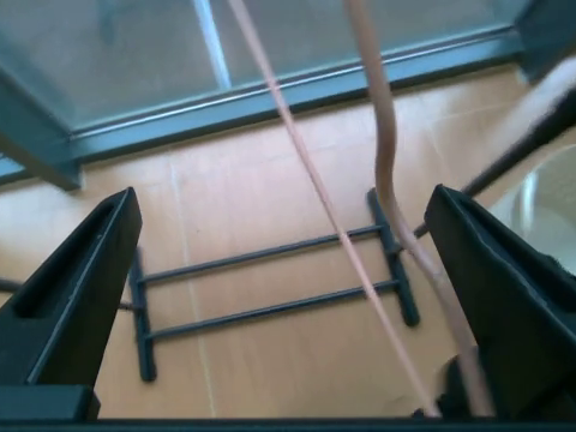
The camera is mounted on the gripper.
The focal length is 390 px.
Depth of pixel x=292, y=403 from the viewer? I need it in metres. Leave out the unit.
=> 1.020
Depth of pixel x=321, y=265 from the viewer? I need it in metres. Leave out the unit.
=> 1.092
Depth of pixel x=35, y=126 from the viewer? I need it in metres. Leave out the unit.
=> 0.975
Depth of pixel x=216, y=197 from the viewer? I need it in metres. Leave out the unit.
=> 1.106
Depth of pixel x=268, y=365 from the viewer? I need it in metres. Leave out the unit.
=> 1.042
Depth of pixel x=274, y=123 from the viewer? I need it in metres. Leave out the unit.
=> 1.166
